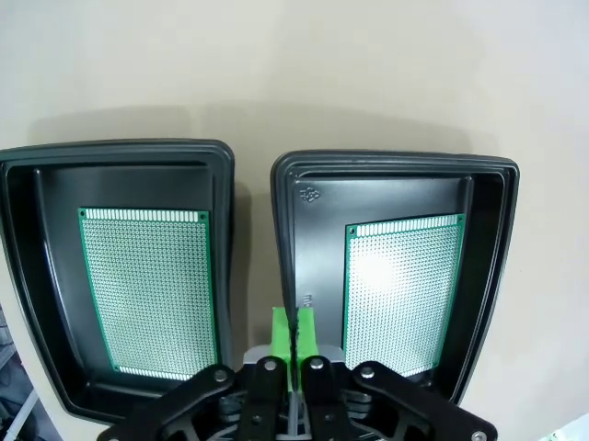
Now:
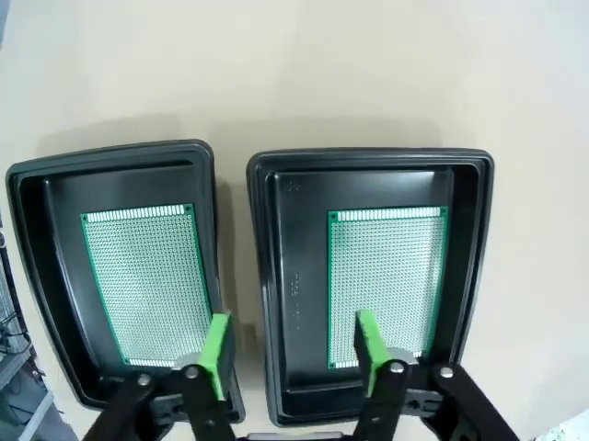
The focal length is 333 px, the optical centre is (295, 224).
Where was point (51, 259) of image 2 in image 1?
[40, 257]
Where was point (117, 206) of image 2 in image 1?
[120, 204]
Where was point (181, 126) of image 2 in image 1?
[196, 119]
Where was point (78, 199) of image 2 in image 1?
[74, 193]
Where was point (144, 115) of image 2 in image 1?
[154, 103]
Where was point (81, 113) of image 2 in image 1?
[82, 96]
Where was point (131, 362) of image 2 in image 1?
[121, 369]
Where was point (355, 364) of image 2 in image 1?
hidden
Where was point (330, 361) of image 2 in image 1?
hidden
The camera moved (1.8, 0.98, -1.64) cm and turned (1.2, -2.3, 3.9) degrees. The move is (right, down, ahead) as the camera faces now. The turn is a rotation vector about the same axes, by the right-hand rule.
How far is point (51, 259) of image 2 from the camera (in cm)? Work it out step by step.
Same point in image 1: (40, 257)
Lens distortion: too large to triangulate
Depth by eye: about 17.9 cm
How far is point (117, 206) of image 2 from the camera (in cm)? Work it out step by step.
Same point in image 1: (120, 204)
Lens distortion: too large to triangulate
Depth by eye: about 18.6 cm
